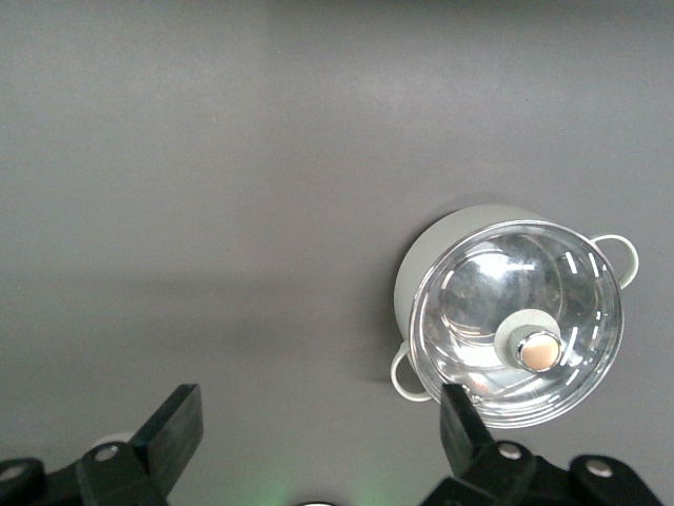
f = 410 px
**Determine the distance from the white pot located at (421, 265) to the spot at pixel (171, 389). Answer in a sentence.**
I'd say 42.1 centimetres.

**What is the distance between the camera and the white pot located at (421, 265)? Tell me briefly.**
Depth: 48.1 centimetres.

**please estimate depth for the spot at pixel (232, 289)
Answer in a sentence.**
Its depth is about 57.7 centimetres.

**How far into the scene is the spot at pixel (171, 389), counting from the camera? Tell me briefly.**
Depth: 61.2 centimetres.

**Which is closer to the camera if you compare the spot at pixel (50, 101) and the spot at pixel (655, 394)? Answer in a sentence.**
The spot at pixel (50, 101) is closer.

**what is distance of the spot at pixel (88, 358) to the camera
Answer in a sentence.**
It's roughly 60.0 centimetres from the lens.

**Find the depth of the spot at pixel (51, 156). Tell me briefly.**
Approximately 53.2 centimetres.

